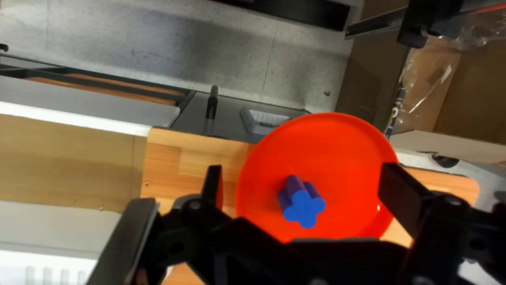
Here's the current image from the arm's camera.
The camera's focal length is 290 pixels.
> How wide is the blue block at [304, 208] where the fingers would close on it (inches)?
2.0
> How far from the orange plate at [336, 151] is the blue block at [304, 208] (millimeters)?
76
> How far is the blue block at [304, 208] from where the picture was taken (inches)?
11.4
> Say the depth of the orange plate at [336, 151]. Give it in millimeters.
321
